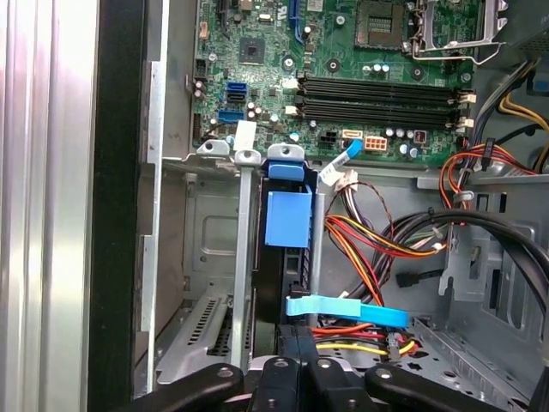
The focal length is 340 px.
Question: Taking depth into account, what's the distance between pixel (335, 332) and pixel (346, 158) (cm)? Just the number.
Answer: 13.6

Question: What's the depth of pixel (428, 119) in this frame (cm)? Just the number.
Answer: 30.2

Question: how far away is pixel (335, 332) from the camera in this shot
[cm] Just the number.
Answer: 17.2

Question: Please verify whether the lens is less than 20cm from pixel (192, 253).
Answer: nope

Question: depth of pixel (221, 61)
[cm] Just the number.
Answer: 30.1

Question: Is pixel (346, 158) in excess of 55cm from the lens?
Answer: nope

